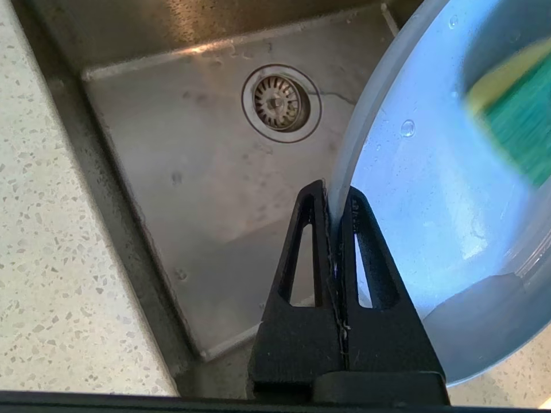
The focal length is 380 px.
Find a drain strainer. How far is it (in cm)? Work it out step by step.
Position in the image: (280, 101)
Endpoints: (242, 103), (319, 103)
Span in pixels = 319 - 242 = 77 px
Physical span: about 11.7 cm
Distance from the camera = focal length * physical span / span in pixels = 380 * 11.7 / 77 = 57.7 cm
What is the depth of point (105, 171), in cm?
37.6
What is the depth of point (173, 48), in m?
0.494
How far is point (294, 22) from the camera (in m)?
0.564
